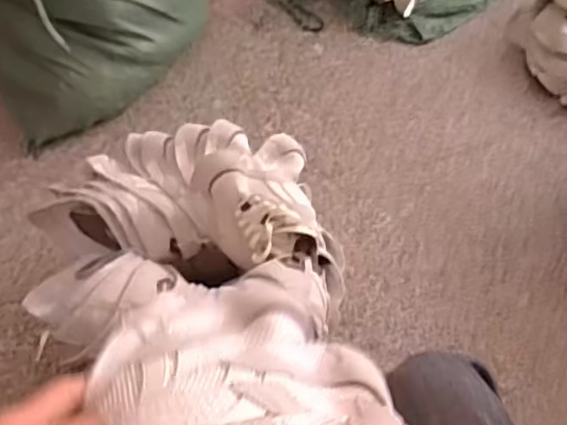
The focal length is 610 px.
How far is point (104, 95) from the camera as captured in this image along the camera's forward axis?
1325 millimetres

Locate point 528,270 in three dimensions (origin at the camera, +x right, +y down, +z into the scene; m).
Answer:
(0.448, 0.103, 1.055)

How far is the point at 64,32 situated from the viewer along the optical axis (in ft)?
4.15

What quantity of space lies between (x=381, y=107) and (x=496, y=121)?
250 mm

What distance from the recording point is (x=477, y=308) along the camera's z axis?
1016mm

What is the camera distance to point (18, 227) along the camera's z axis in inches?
49.51

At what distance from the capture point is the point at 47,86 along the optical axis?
1.31m

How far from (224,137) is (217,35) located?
0.67 m

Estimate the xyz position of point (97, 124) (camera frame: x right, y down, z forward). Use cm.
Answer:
(-36.3, -16.7, 139.8)

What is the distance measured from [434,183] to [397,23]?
0.48 m

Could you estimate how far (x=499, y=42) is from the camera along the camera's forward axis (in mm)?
1420

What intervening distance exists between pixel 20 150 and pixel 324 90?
2.057ft

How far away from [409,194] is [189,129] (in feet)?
1.47

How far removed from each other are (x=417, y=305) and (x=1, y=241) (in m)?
0.77

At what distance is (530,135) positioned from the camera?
1.27 metres

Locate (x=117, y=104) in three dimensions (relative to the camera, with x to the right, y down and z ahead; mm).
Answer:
(-313, -201, 1355)

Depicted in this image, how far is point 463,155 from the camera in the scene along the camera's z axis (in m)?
1.25

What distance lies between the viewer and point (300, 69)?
1.46m
